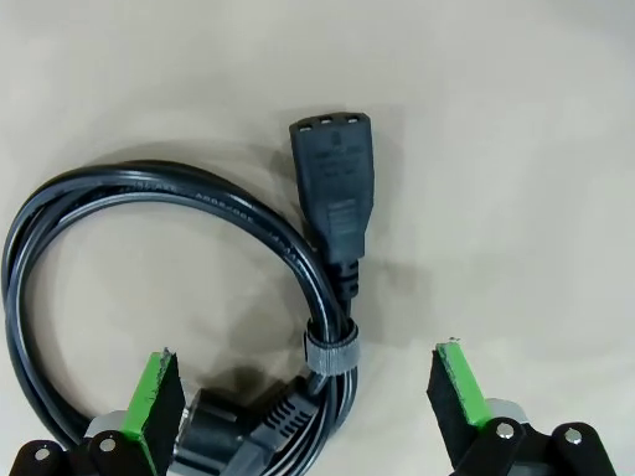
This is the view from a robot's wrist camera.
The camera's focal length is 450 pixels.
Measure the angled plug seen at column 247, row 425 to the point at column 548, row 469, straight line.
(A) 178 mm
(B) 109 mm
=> (B) 109 mm
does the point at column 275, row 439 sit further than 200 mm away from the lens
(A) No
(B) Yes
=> (A) No
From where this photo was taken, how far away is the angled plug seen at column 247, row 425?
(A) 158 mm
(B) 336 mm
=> (A) 158 mm
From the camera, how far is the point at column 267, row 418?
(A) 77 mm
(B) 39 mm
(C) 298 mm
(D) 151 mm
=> (D) 151 mm
